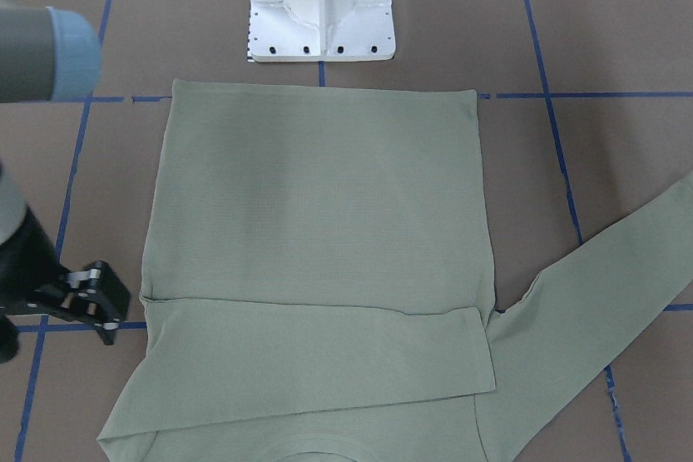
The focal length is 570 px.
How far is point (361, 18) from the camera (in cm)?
106.0
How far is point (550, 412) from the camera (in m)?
0.783
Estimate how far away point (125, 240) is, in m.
0.872
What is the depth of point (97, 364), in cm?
79.1
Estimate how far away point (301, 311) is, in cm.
82.9
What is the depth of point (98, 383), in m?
0.782
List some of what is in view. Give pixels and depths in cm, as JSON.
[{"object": "green long-sleeve shirt", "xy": [329, 352], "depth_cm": 80.8}]
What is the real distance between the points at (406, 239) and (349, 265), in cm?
9.8
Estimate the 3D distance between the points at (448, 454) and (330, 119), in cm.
56.1
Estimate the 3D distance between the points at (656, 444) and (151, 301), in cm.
72.6
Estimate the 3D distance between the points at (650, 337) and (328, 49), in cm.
70.5
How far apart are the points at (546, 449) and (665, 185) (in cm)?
49.0
